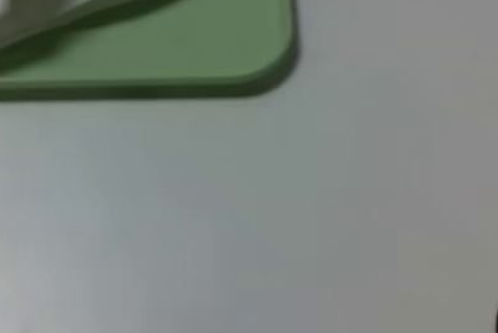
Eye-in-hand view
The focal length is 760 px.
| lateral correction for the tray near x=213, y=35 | Right. |
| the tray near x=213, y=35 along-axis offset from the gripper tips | 27.0 centimetres. |
